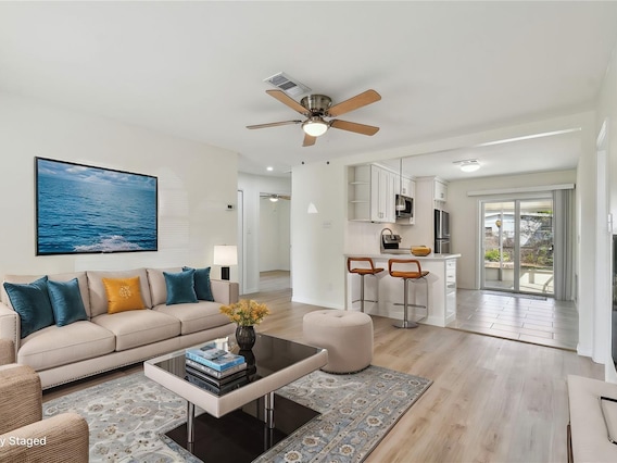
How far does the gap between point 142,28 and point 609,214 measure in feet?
12.3

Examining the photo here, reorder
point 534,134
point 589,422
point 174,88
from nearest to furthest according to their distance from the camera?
point 589,422
point 174,88
point 534,134

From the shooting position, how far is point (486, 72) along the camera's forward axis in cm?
283

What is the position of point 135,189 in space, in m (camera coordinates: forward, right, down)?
(4.03, -2.13, -0.51)

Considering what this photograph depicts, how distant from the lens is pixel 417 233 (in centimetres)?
790

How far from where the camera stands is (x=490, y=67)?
9.05 ft

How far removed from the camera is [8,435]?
107 centimetres

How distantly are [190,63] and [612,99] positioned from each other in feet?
10.6

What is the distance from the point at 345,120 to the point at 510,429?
3.19m

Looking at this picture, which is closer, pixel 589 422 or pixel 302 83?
pixel 589 422

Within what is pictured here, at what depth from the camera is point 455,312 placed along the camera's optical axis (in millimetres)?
5327

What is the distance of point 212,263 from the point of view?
4.96m

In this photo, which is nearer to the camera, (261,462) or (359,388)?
(261,462)

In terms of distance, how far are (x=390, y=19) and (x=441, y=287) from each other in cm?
370

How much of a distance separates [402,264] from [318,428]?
3.27 meters

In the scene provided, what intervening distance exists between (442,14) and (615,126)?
1530mm

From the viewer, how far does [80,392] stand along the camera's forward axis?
2.61 m

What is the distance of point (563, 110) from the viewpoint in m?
3.64

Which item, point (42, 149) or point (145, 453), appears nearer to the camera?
point (145, 453)

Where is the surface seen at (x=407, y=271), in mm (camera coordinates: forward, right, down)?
(5021, 1461, 587)

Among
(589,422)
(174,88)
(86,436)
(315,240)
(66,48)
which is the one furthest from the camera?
(315,240)

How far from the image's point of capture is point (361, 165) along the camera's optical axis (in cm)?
593

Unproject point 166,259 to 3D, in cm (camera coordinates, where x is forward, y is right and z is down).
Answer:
(438, -189, 37)
